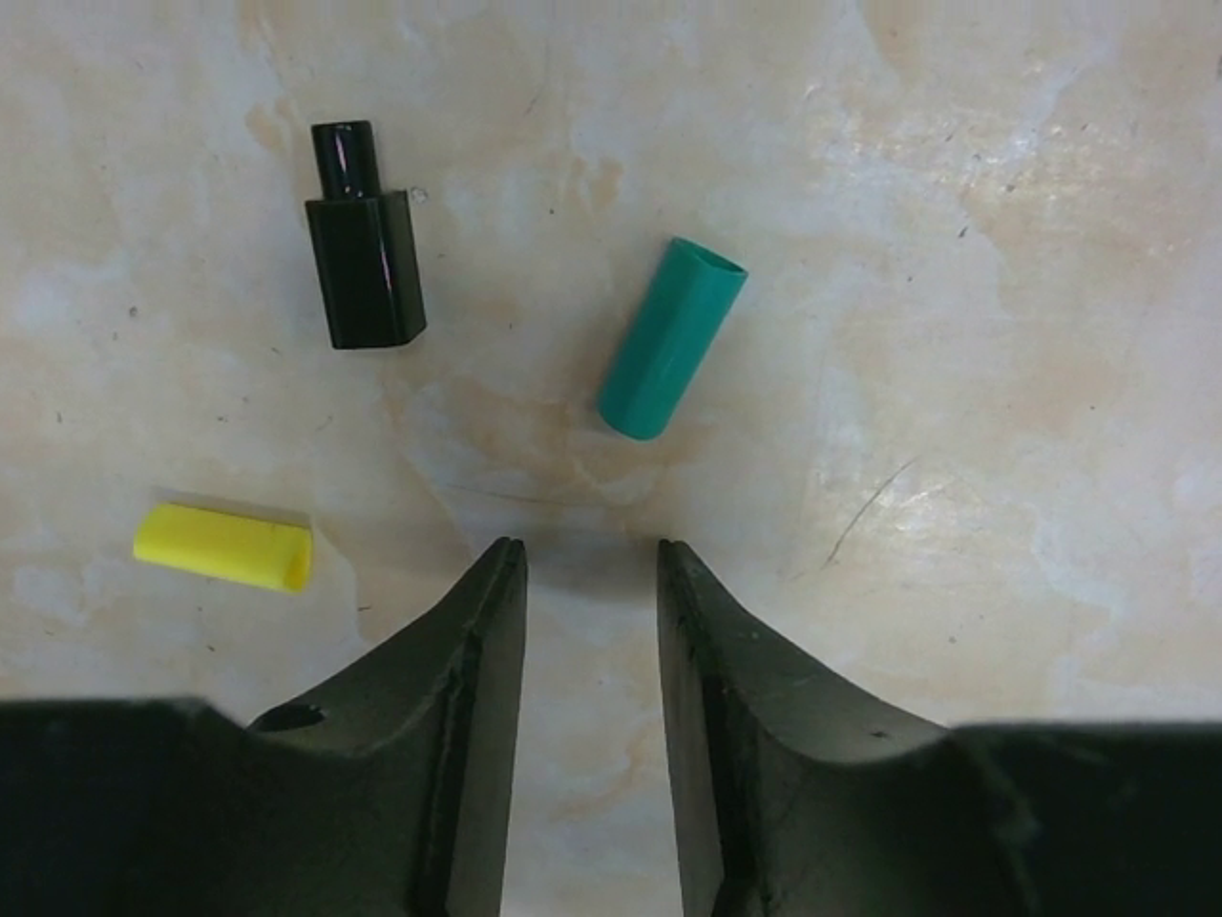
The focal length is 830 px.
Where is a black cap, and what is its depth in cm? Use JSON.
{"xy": [359, 224], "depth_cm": 12.3}
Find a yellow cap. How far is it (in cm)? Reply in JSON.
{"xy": [252, 553], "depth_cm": 15.4}
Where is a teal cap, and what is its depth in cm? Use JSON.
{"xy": [697, 281], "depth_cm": 12.2}
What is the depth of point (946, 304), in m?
0.128
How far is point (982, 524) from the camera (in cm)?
14.2
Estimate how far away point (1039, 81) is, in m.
0.114
